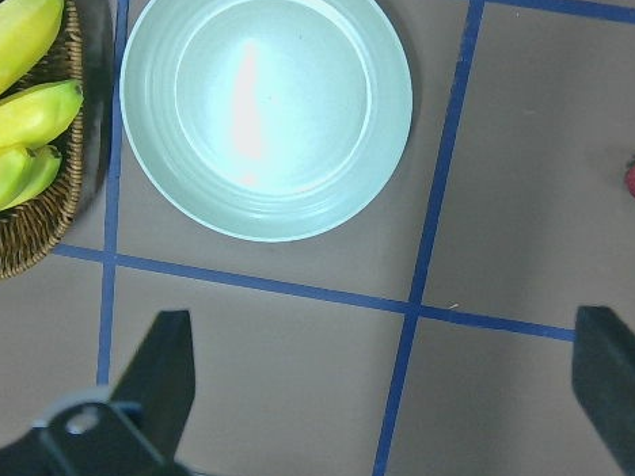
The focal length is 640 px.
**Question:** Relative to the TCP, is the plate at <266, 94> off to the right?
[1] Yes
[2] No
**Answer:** [2] No

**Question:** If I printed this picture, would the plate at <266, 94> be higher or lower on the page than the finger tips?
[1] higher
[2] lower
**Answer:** [1] higher

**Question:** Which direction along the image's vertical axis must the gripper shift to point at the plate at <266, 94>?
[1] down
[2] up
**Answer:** [2] up

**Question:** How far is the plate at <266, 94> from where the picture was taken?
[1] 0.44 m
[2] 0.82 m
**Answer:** [1] 0.44 m

